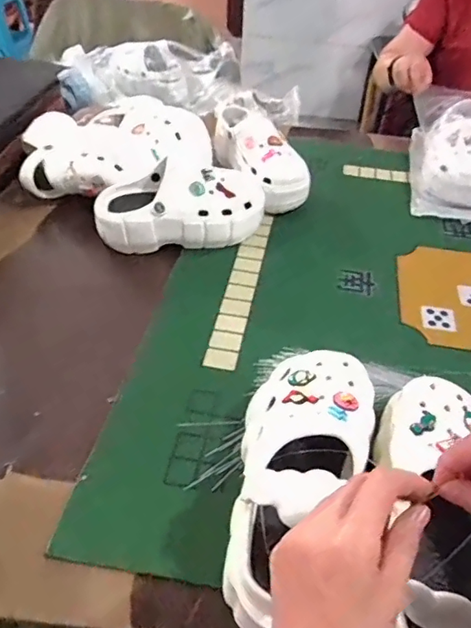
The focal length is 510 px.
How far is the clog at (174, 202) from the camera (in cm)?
77.5
